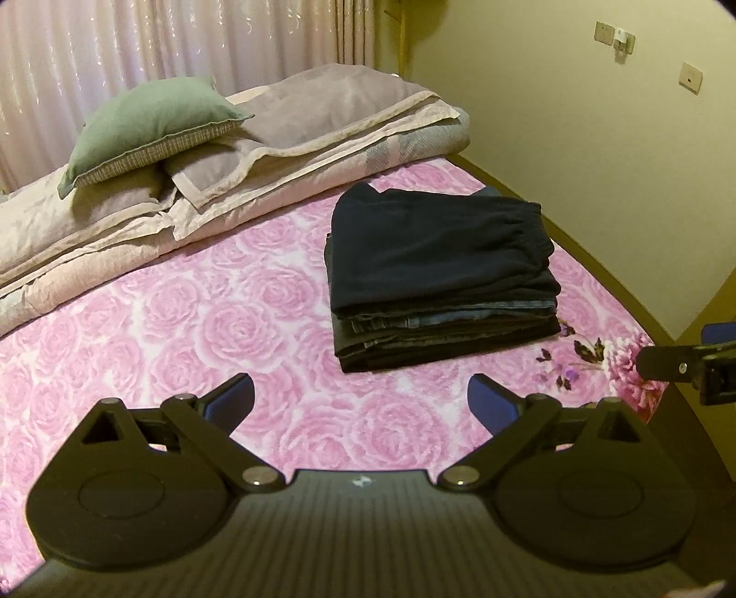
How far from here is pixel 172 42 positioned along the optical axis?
114.0cm

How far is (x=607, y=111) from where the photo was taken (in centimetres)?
100.0

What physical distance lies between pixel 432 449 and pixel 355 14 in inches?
83.83

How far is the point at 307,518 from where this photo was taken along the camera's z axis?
4.9 cm

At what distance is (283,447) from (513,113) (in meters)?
1.777

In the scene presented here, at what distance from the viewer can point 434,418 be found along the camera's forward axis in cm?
43.5

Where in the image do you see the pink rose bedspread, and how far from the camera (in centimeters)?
[207, 331], 52.6 centimeters

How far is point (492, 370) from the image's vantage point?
48.2 centimetres

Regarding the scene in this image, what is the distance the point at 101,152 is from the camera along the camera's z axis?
1.540ft

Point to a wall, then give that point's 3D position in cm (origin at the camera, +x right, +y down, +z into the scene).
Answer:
(598,161), at (103.3, -58.8, 115.2)

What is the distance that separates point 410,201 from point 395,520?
1.723 feet

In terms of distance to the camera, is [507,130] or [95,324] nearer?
[95,324]

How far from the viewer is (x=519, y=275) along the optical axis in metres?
0.435

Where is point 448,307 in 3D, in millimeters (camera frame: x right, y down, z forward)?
(113, 15, 443)

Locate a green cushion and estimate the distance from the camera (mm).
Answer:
[152, 124], 514 mm

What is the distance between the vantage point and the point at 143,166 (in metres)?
0.595

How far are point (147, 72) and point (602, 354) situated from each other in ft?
6.676

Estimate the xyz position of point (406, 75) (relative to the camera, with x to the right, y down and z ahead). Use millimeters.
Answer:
(299, -1503, 1971)

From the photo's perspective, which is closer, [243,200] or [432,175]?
[243,200]
